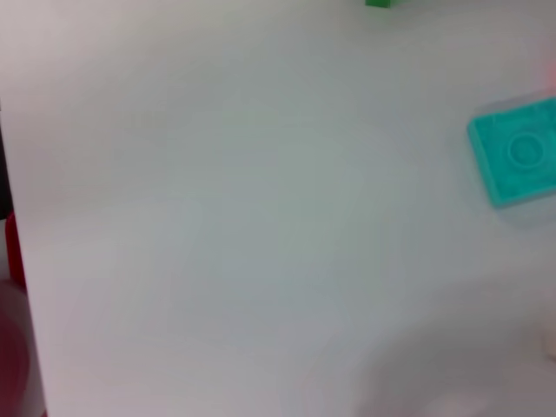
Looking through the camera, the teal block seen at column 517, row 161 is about 0.192 metres away.
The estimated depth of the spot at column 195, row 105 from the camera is 0.217 metres.
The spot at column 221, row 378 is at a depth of 0.195 metres.
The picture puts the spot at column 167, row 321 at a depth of 0.201 metres.
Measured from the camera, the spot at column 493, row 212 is 0.198 metres away.
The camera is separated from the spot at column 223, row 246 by 0.205 metres.
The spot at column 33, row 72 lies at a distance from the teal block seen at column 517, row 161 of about 0.199 metres.
